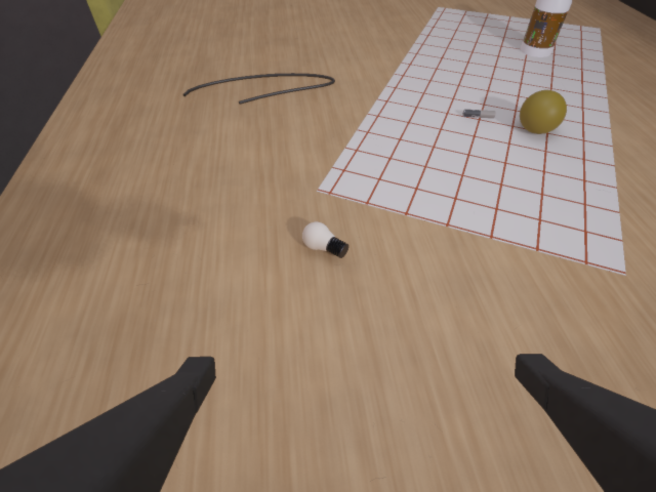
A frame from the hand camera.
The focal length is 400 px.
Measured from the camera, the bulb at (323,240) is 39.2 cm away.
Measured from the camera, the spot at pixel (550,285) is 38.2 cm away.
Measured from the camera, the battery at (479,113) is 57.4 cm away.
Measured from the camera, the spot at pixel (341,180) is 48.6 cm away.
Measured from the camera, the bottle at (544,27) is 68.2 cm away.
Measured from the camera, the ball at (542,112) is 51.3 cm away.
